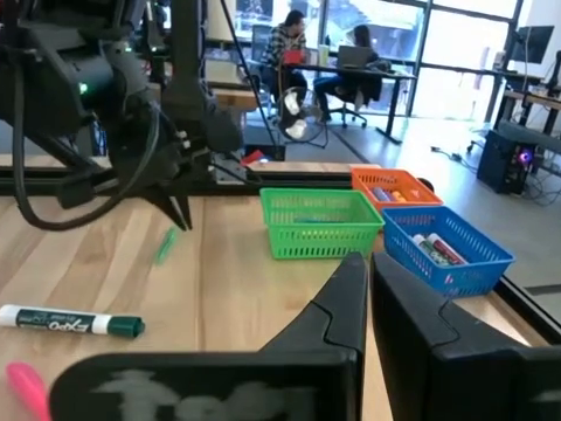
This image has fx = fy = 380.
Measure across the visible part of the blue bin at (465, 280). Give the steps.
True span ~ 16.9 cm
Edge pixels: (387, 208), (493, 287)
Span in pixels = sqrt((493 - 387)**2 + (287 - 208)**2) = 132 px
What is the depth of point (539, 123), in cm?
382.7
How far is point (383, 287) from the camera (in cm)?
8.7
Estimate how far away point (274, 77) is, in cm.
380.5
